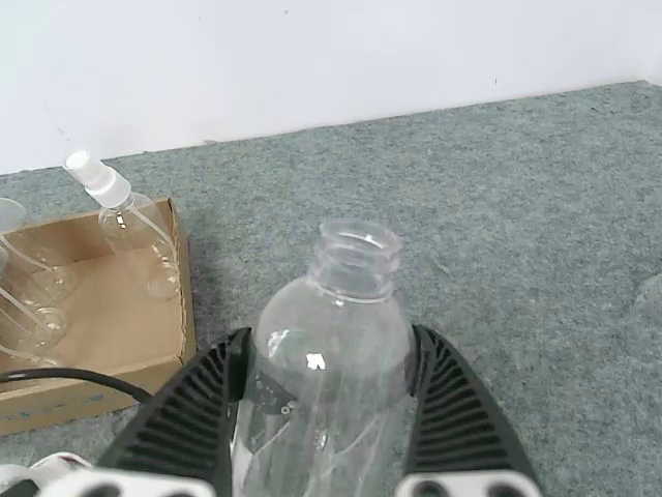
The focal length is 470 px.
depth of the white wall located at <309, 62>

19.2 inches

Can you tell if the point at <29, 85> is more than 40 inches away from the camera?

no

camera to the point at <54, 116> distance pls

18.5 inches

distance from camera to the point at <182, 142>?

21.0 inches

